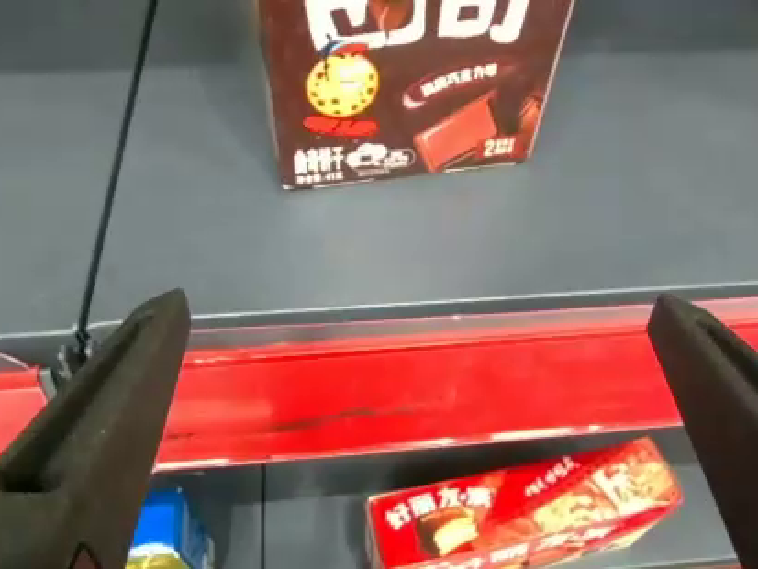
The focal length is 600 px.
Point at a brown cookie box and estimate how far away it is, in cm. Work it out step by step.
Position in the image: (412, 83)
Edges: (268, 95), (546, 95)
Apparent size = 546 − 268 = 278 px
True size ≈ 9.2 cm
Distance = focal length × true size ÷ apparent size = 600 × 9.2 ÷ 278 = 19.9 cm
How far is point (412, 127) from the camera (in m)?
0.198
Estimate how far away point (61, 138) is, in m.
0.223
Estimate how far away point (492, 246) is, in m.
0.199
